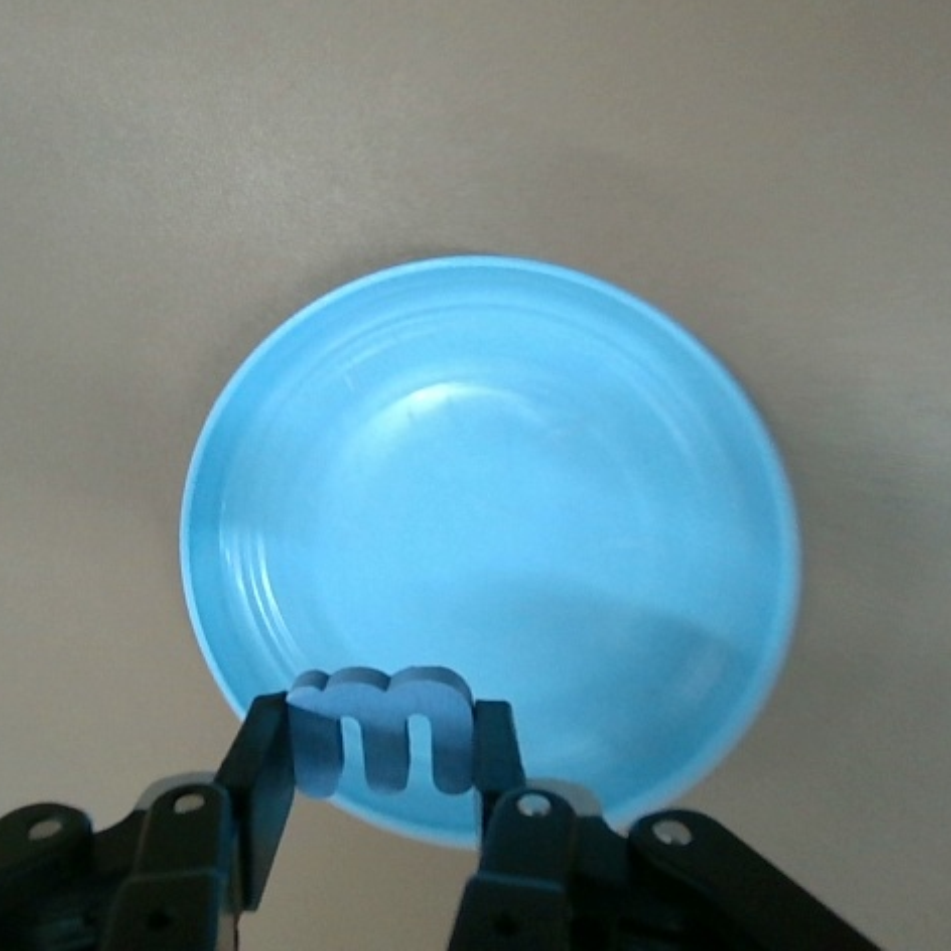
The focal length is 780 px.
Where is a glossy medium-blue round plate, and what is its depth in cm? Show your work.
Position in the image: (484, 468)
Edges: (202, 432), (794, 604)
Apparent size = √((794 − 202)² + (604 − 432)²) = 616 px
True size ≈ 19.6 cm
Depth = focal length × true size / apparent size = 780 × 19.6 / 616 = 24.8 cm
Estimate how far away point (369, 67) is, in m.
0.251
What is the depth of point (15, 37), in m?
0.264
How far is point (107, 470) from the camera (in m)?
0.292
